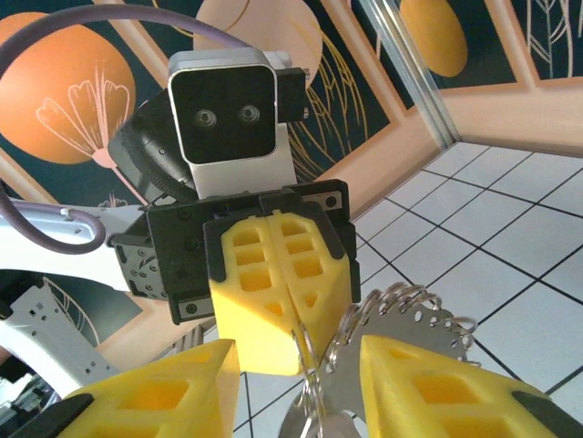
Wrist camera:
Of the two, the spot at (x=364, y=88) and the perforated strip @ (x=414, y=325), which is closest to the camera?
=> the perforated strip @ (x=414, y=325)
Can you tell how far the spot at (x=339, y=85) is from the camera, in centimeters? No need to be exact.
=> 75 cm
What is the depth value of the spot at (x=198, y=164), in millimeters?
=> 158 mm
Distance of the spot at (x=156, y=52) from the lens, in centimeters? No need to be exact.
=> 67 cm
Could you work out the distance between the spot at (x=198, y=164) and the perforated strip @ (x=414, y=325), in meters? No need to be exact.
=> 0.11 m
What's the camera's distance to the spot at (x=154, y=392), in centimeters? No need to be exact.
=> 7 cm
